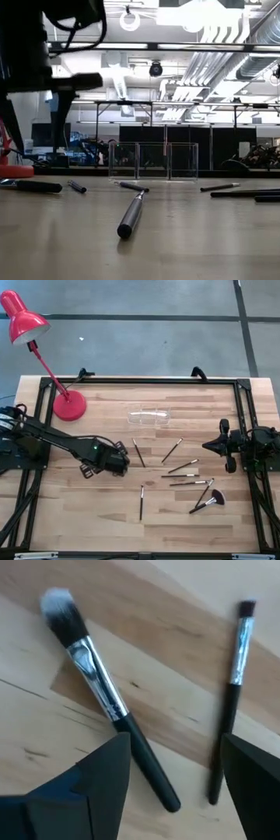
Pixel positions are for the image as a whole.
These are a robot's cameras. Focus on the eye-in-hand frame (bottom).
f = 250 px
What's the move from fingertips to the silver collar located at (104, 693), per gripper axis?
4.0cm to the left, 1.2cm up, 3.7cm forward

